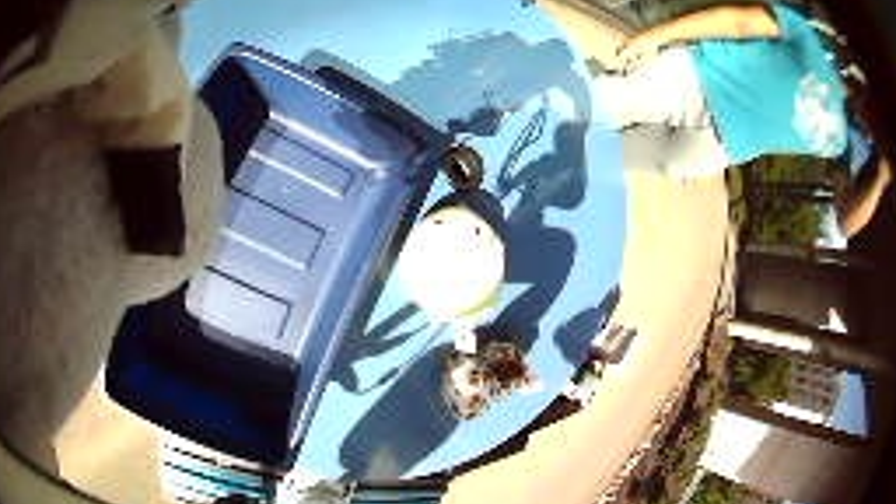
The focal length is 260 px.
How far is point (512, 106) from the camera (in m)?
0.41
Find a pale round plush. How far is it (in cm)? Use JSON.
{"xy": [453, 260], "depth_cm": 28.4}
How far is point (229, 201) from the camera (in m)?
0.26
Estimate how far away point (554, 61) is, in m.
0.44
